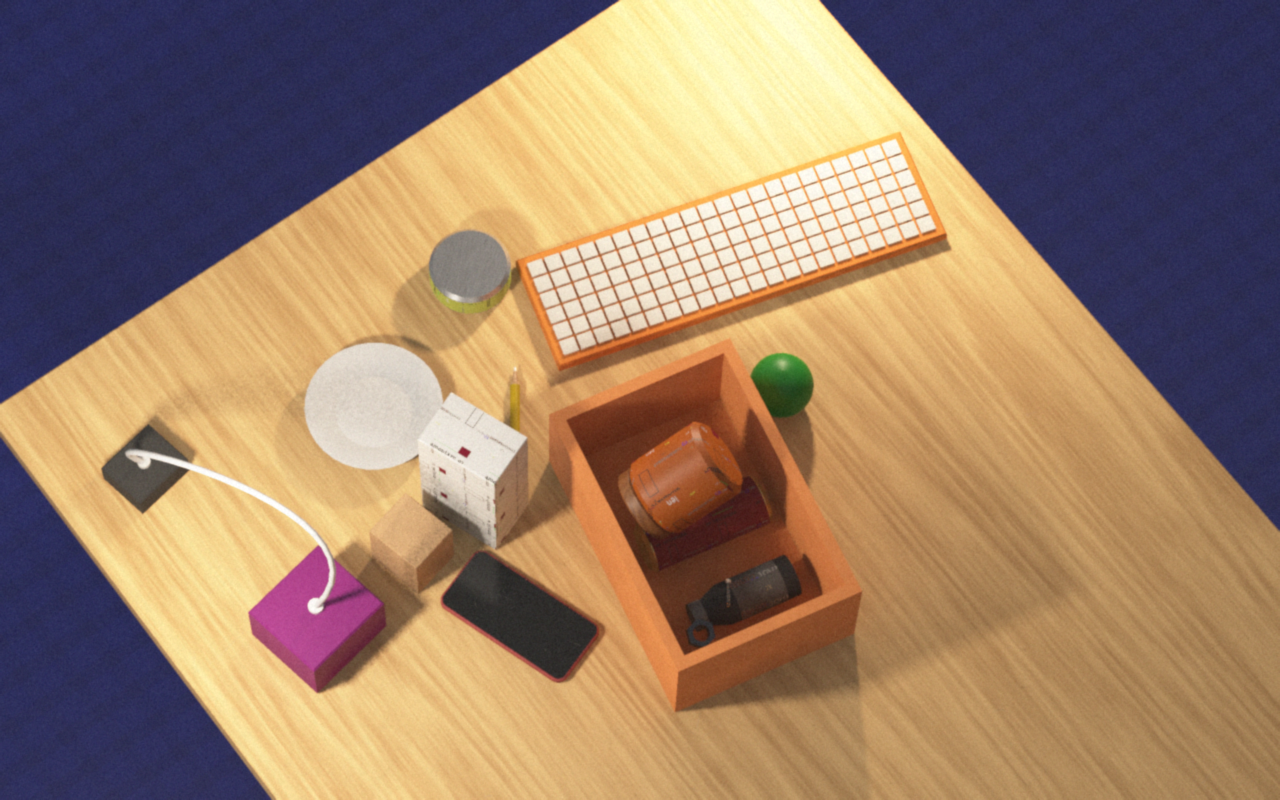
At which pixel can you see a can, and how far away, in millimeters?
[708,528], 4204 millimeters

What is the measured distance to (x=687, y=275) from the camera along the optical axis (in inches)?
171.55

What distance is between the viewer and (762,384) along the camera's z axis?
426.2cm

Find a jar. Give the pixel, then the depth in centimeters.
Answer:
(680, 481), 411.8 centimeters

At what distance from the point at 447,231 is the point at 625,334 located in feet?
0.736

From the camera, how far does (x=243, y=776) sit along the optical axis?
5051 millimetres

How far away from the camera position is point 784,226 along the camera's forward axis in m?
4.379

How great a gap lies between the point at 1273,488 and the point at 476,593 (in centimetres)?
139.3

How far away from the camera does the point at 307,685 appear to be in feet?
13.728

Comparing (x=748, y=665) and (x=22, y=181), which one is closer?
(x=748, y=665)

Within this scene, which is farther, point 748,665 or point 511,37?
point 511,37

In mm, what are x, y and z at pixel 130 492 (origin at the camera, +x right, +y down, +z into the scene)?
(-514, 93, 4229)

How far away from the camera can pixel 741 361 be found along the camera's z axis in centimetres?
420.4

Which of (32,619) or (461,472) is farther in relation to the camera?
(32,619)

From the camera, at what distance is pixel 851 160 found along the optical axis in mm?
4412

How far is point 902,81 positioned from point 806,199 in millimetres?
1087

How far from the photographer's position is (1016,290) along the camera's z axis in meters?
4.374

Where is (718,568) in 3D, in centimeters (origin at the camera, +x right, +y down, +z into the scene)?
(7.9, 17.1, 424.0)

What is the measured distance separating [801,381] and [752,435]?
79 millimetres
